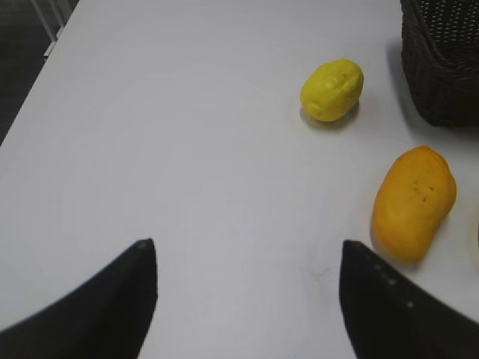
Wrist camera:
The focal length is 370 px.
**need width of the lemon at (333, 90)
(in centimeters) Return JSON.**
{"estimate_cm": 8.0}

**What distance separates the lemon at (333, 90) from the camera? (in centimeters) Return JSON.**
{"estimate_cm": 40.9}

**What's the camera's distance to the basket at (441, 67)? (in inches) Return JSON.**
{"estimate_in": 14.5}

